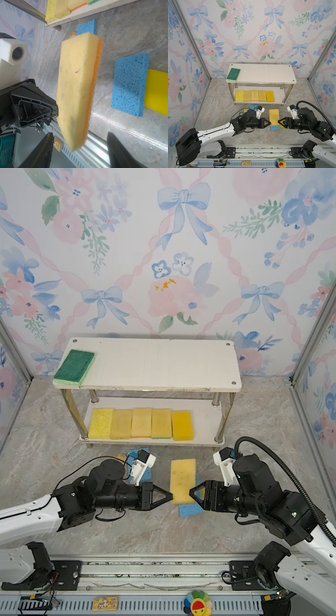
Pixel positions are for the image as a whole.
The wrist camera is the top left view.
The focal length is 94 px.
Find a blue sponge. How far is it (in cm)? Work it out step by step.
Location: (130, 84)
Opposite edges: (113, 82), (146, 85)
Size in the image = sqrt((146 - 113)^2 + (85 - 82)^2) = 33 px
Real size: about 7.3 cm
Depth = focal length * real size / size in the image = 94 * 7.3 / 33 = 20.8 cm
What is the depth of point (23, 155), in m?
0.635
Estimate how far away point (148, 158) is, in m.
0.204
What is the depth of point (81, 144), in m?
0.106
